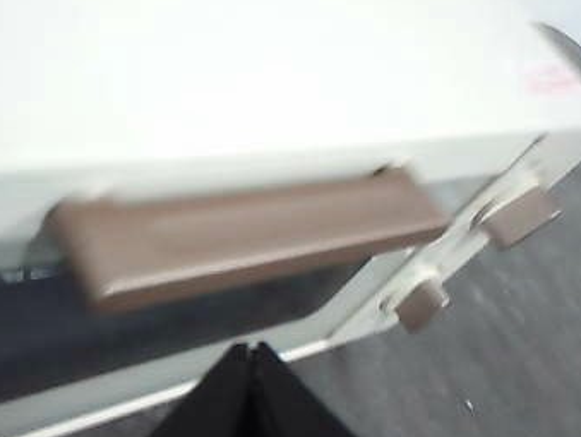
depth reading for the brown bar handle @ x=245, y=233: 8.0 inches
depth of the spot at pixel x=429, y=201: 10.1 inches
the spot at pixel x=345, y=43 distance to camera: 10.7 inches
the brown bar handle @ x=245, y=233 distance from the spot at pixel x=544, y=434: 15.4 inches
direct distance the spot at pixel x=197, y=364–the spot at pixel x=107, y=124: 7.4 inches
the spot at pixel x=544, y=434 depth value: 20.6 inches
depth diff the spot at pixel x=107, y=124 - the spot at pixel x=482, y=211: -6.7 inches
